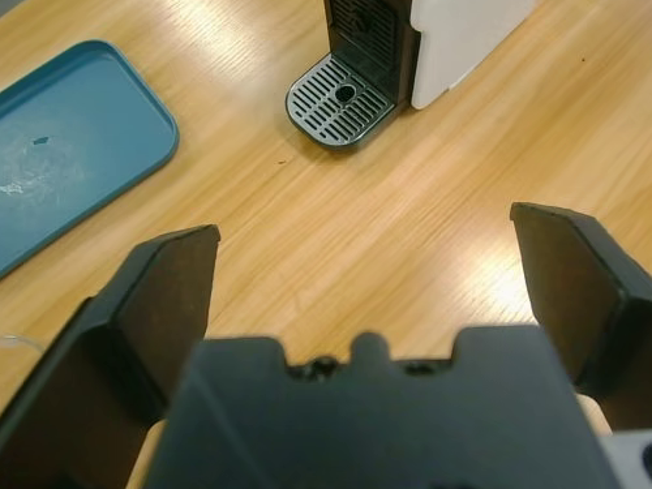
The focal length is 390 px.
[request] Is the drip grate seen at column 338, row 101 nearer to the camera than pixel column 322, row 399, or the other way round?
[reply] pixel column 322, row 399
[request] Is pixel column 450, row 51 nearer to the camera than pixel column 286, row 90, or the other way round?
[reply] pixel column 450, row 51
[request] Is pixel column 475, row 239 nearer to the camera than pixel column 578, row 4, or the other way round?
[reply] pixel column 475, row 239
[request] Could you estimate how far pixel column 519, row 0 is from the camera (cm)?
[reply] 33.8
